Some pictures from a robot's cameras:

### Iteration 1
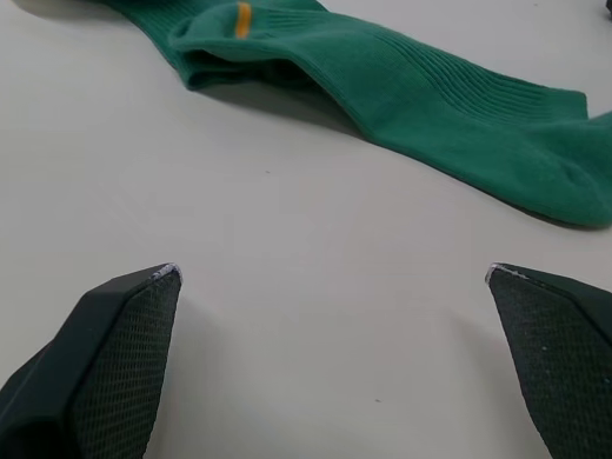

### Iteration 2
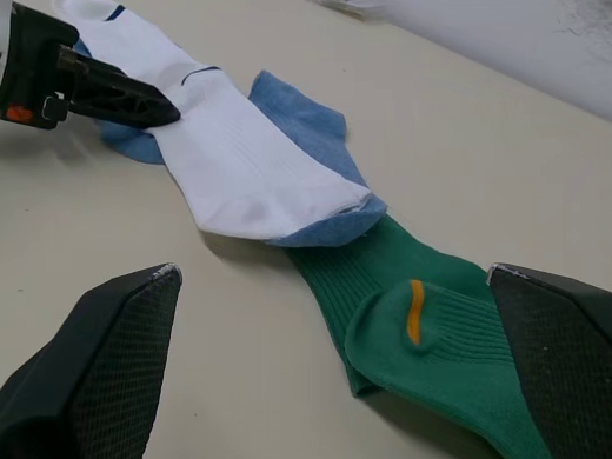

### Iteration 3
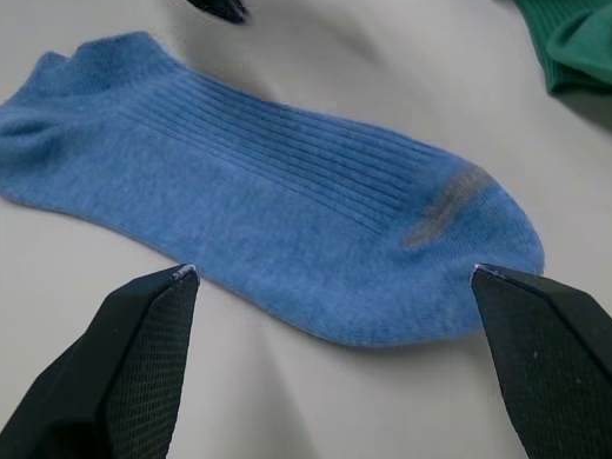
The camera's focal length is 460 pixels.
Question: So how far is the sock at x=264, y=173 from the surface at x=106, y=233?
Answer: 6.3 cm

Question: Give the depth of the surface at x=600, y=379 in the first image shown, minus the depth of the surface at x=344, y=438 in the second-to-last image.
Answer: -10.5 cm

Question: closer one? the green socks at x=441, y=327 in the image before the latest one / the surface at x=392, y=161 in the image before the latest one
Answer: The green socks at x=441, y=327 in the image before the latest one

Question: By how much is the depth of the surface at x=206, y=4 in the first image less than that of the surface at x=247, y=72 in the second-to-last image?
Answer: 18.4 cm

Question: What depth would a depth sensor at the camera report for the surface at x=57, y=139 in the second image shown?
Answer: 27.1 cm

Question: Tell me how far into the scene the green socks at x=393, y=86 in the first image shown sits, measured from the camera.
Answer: 18.6 cm

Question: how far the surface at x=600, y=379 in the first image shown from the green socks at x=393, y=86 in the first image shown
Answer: 14.3 cm

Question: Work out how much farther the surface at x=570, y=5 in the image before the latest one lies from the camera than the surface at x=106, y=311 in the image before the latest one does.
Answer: 54.4 cm

